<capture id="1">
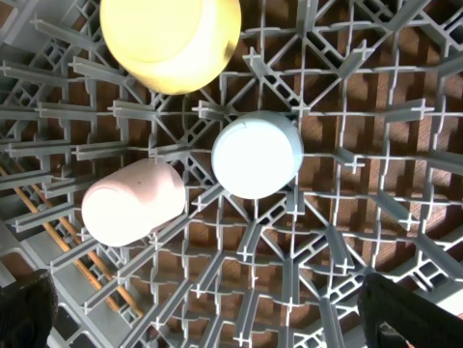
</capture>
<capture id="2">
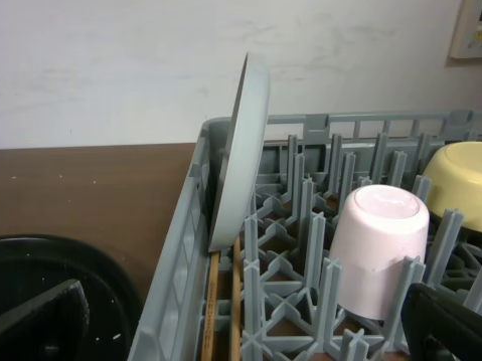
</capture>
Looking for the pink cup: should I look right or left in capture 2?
right
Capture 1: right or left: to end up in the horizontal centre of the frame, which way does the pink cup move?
right
